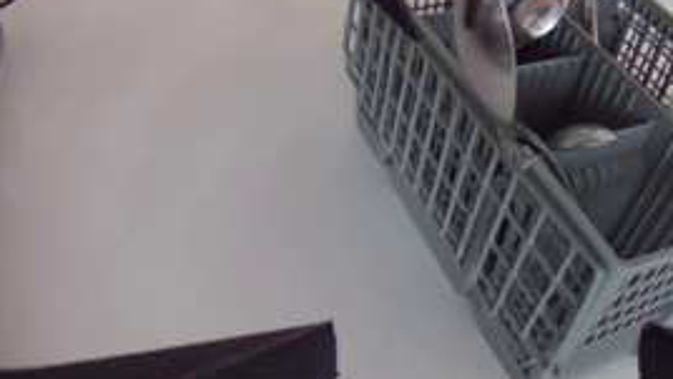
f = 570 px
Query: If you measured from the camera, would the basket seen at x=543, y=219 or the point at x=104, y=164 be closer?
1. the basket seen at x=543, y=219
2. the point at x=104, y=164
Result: 1
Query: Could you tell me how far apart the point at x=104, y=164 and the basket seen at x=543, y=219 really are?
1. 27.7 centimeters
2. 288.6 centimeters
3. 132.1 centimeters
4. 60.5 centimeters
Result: 1
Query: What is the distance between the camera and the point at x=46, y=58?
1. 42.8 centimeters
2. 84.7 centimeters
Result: 1
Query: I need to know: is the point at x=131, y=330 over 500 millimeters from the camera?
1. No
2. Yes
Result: 1
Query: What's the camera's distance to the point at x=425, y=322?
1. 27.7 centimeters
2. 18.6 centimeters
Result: 1
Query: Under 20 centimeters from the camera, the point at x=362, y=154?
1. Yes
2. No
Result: 2
